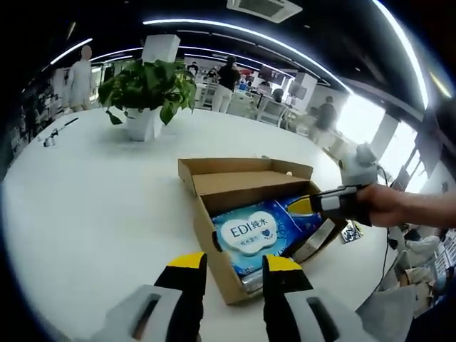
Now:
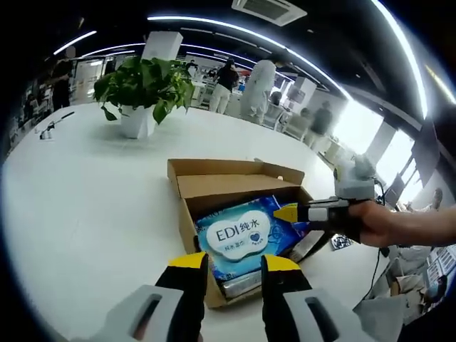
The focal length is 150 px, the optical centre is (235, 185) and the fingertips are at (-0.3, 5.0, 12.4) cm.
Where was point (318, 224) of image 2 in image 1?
[331, 212]
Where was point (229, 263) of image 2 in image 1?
[246, 257]
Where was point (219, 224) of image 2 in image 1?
[232, 222]
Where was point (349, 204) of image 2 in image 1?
[357, 190]
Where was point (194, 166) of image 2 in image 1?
[206, 165]
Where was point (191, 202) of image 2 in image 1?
[207, 200]
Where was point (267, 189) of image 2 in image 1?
[278, 185]
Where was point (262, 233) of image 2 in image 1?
[271, 229]
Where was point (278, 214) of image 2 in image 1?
[292, 207]
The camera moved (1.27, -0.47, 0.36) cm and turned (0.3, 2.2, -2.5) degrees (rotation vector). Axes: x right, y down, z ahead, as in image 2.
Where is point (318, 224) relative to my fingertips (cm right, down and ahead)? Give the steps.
Match in image 1: (331, 212)
Lens distortion: too large to triangulate
Depth by eye ~ 20.8 cm
Right of the camera ~ 13.4 cm
Down from the camera ~ 6.2 cm
Offset = (right, down, depth) - fingertips = (13.4, 6.2, 20.8) - (-0.3, 5.0, 12.4) = (13.7, 1.2, 8.4) cm
Would the fingertips close on that exact spot? no
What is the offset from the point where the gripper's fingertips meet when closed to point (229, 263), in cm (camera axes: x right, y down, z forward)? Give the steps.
Match in image 1: (246, 257)
Lens distortion: small
With the camera's turn undone = (246, 257) rotated by (-0.3, -2.2, 2.5) degrees = (237, 258)
Shift in x = 237 - 229 = 8 px, too small to triangulate
Depth by eye ~ 21.1 cm
Right of the camera ~ -0.9 cm
Down from the camera ~ 12.1 cm
Offset = (right, down, depth) - fingertips = (-0.9, 12.1, 21.1) - (-0.3, 5.0, 12.4) = (-0.6, 7.1, 8.7) cm
Would the fingertips close on that exact spot? no
